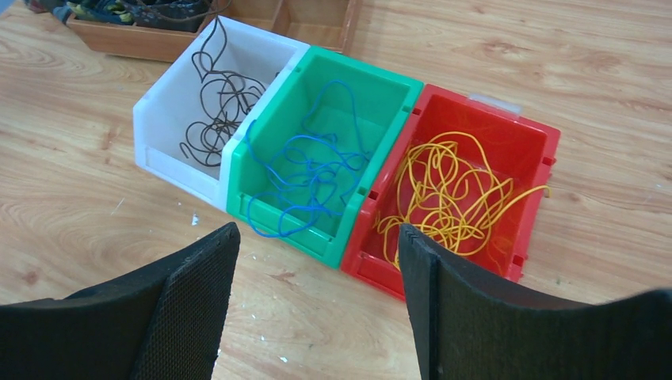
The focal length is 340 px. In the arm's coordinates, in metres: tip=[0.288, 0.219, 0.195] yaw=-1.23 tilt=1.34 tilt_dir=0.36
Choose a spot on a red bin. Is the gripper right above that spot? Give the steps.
Red bin: at (547, 138)
Going straight down, the gripper lands at: (342, 300)
Gap right in the picture ≈ 0.173 m
Gap up in the picture ≈ 0.113 m
Picture right, in the arm's axes = (cos(yaw), sin(yaw)) = (cos(-1.23), sin(-1.23)) = (0.334, -0.942)
Picture up, in the arm's axes = (-sin(yaw), cos(yaw)) = (0.942, 0.334)
Move = gap right × picture right + gap up × picture up = 0.173 × (0.334, -0.942) + 0.113 × (0.942, 0.334) = (0.164, -0.125) m
Goal = tip + move = (0.288, 0.219) + (0.164, -0.125) = (0.452, 0.094) m
Length of the move = √(0.164² + (-0.125)²) = 0.206 m
Lined up (within 0.02 m)? 0.206 ≥ 0.02, so no
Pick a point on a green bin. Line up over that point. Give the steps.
Green bin: at (349, 67)
Going straight down, the gripper lands at: (342, 300)
Gap right in the picture ≈ 0.011 m
Gap up in the picture ≈ 0.203 m
Picture right, in the arm's axes = (cos(yaw), sin(yaw)) = (cos(-1.23), sin(-1.23)) = (0.334, -0.942)
Picture up, in the arm's axes = (-sin(yaw), cos(yaw)) = (0.942, 0.334)
Move = gap right × picture right + gap up × picture up = 0.011 × (0.334, -0.942) + 0.203 × (0.942, 0.334) = (0.195, 0.057) m
Goal = tip + move = (0.288, 0.219) + (0.195, 0.057) = (0.483, 0.276) m
Length of the move = √(0.195² + 0.057²) = 0.203 m
Lined up before moving (within 0.02 m)? 0.203 ≥ 0.02, so no
